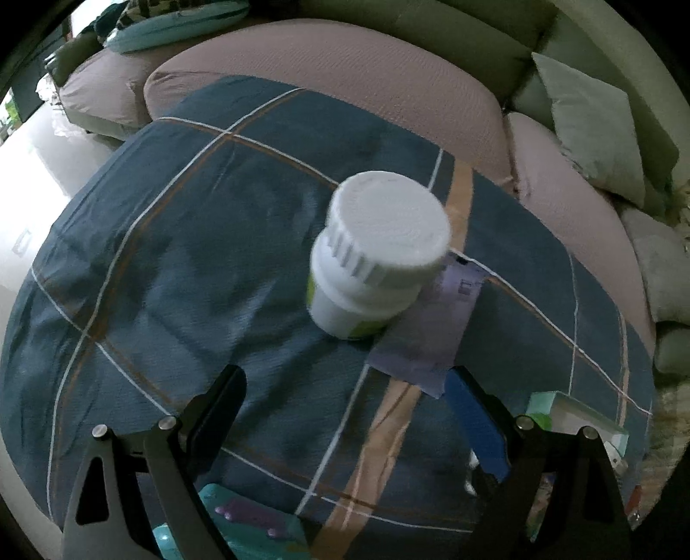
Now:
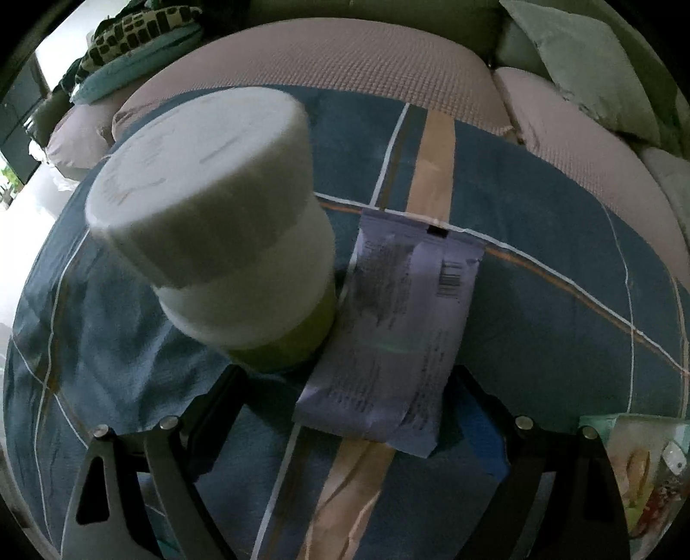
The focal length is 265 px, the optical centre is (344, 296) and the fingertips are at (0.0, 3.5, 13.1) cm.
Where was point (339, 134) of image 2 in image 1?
[392, 167]
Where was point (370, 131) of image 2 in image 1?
[416, 172]
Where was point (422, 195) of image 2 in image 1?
[448, 232]
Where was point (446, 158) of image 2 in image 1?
[465, 206]
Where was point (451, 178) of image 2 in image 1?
[466, 221]
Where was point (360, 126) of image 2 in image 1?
[409, 166]
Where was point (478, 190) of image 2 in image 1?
[484, 234]
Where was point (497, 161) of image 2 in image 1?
[498, 213]
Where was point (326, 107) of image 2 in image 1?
[384, 143]
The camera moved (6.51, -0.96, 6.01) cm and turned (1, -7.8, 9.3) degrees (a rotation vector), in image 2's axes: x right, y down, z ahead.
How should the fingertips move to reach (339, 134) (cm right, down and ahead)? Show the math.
Same point in image 1: (392, 167)
Lens distortion: too large to triangulate
Depth ≈ 17.0 cm
Right of the camera ≈ -0.4 cm
Down from the camera ≈ -12.0 cm
From the fingertips = (right, down, depth) - fingertips = (-0.4, -12.0, 17.0) - (0.0, 3.5, 13.1) = (-0.4, -15.5, 3.9) cm
Would the fingertips close on that exact spot? no
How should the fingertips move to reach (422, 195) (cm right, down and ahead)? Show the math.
Same point in image 1: (448, 232)
Lens distortion: too large to triangulate
Depth ≈ 14.6 cm
Right of the camera ≈ 4.7 cm
Down from the camera ≈ -6.0 cm
From the fingertips = (right, down, depth) - fingertips = (4.7, -6.0, 14.6) - (0.0, 3.5, 13.1) = (4.7, -9.5, 1.5) cm
Would the fingertips close on that exact spot? no
